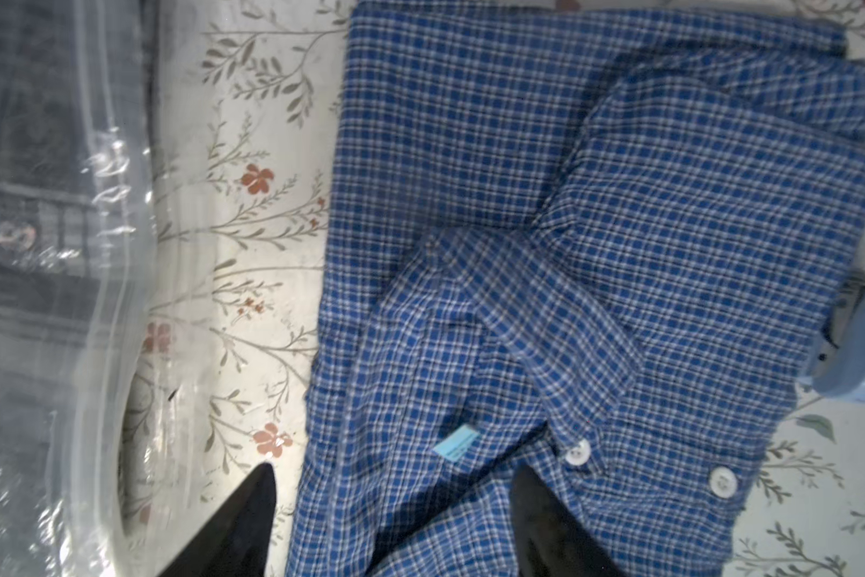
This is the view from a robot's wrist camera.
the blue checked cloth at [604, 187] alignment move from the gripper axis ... 8.4 cm right; 5.3 cm up.
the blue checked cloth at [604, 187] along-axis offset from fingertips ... 9.0 cm.
